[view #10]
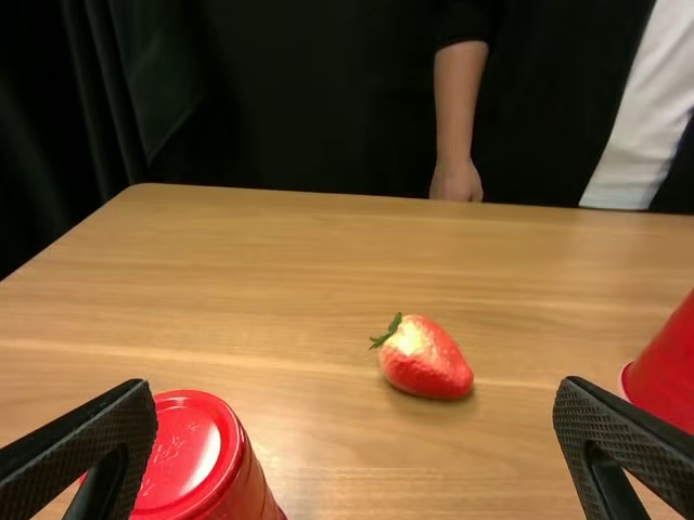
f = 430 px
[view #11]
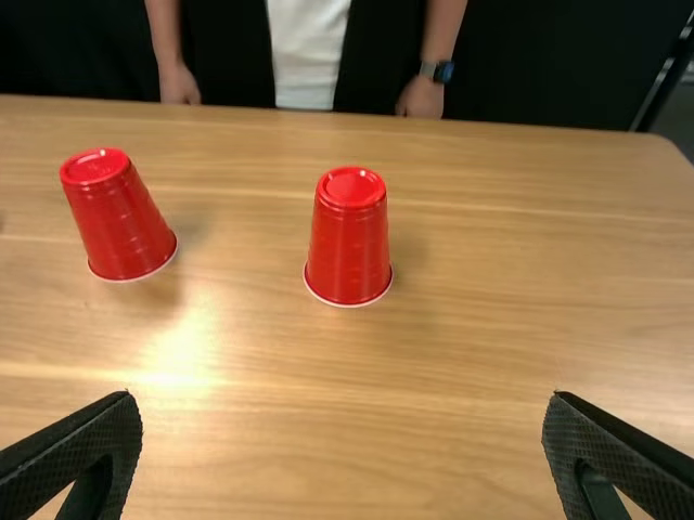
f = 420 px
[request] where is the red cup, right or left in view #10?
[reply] Right
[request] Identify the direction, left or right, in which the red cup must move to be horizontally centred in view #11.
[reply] Right
